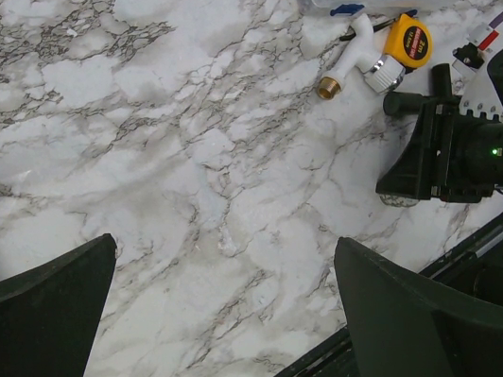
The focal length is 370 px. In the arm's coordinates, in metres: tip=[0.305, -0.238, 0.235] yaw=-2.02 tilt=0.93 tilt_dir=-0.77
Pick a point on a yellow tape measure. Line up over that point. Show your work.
Yellow tape measure: pixel (406, 42)
Spot straight below the gripper: (144, 219)
Gap right in the image ≈ 0.297 m
Gap up in the image ≈ 0.201 m
Image right, in the arm's axes = (cos(yaw), sin(yaw)) = (cos(-2.02), sin(-2.02)) = (-0.434, -0.901)
Image up, in the arm's axes = (-sin(yaw), cos(yaw)) = (0.901, -0.434)
Move = gap right · image right + gap up · image up = 0.297 · (-0.434, -0.901) + 0.201 · (0.901, -0.434) = (0.052, -0.355) m
Goal = tip + move = (0.305, -0.238) + (0.052, -0.355) = (0.357, -0.593) m
Distance to move = √(0.052² + (-0.355)²) = 0.359 m
Lined up already (within 0.02 m)? 0.359 ≥ 0.02, so no
